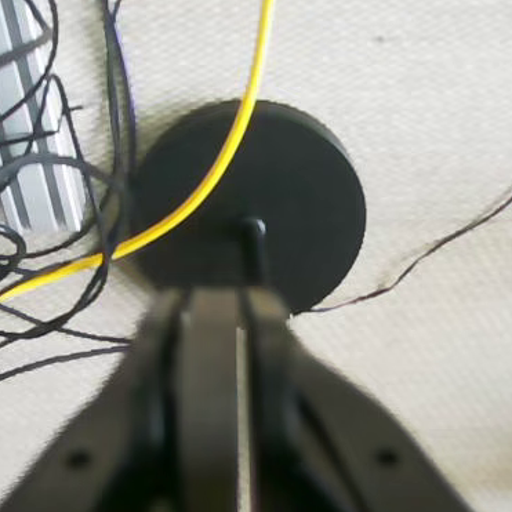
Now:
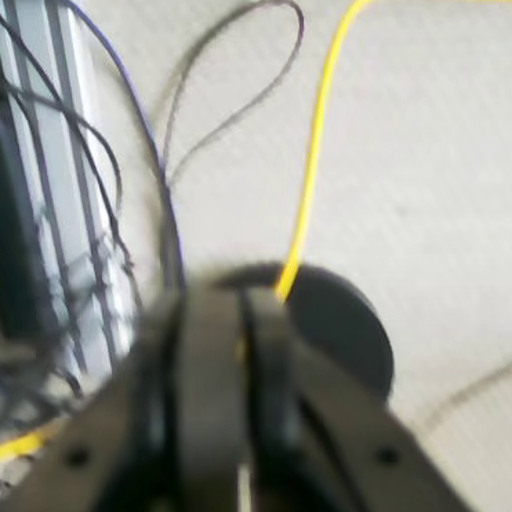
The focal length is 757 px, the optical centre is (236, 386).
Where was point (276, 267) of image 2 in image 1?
[236, 103]
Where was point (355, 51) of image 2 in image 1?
out of view
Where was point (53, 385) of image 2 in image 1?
out of view
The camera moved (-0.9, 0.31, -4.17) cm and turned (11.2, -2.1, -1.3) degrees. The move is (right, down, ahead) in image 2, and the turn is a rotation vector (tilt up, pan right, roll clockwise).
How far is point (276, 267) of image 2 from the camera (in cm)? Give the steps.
In image 1: (236, 103)
Lens distortion: small
With the camera's turn undone = (236, 103) rotated by (-11.2, 2.1, 1.3) degrees = (268, 262)
Parallax in x = 268 - 276 = -8 px, too small to triangulate
Estimated depth ~ 65.2 cm
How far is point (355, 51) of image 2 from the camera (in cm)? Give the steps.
In image 1: out of view, so can't triangulate
Estimated depth ~ 57.0 cm
